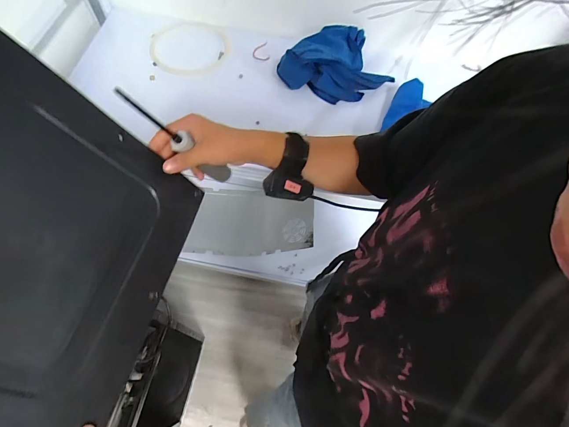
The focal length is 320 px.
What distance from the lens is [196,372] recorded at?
1254mm

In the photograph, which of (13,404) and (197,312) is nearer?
(13,404)

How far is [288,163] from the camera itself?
452 millimetres

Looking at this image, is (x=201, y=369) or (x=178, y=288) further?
(x=178, y=288)

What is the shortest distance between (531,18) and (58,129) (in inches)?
36.42

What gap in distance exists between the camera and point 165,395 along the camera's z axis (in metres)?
1.189

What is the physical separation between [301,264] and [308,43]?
85.9cm

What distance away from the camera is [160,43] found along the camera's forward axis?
0.760m

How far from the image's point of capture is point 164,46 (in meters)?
0.766

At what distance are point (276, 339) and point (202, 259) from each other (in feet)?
1.469

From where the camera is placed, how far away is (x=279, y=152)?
1.462 ft

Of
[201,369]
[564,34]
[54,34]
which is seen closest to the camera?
[564,34]

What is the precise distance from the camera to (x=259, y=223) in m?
1.337

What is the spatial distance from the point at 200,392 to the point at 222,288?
0.401 metres

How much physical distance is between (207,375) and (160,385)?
170 millimetres

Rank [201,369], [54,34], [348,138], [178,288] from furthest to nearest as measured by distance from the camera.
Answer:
[178,288], [201,369], [54,34], [348,138]

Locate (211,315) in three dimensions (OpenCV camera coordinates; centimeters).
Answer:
(-30.7, 43.0, 136.0)

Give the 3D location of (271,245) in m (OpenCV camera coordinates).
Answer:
(-0.055, 0.135, 1.334)

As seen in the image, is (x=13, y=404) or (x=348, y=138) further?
(x=348, y=138)

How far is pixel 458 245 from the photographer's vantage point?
0.836 ft

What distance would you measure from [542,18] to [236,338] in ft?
4.464

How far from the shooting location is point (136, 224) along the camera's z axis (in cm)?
36.8

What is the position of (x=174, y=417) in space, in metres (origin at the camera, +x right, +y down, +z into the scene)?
(-0.403, 0.747, 1.175)
